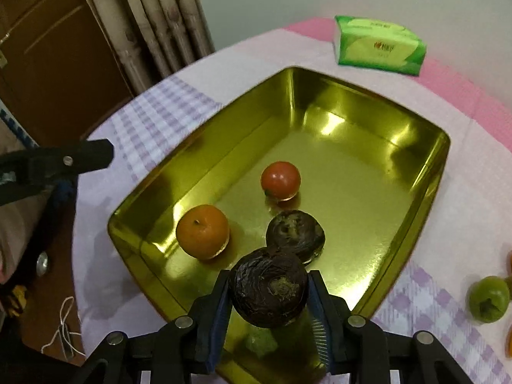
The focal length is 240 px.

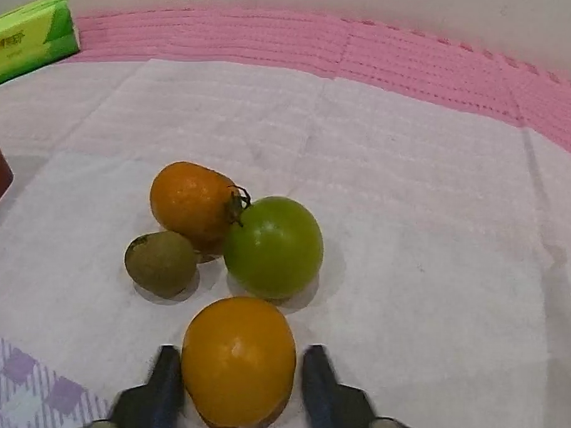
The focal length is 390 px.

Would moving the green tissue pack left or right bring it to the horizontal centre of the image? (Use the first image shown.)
Left.

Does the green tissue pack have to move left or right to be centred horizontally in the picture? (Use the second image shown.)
Right.

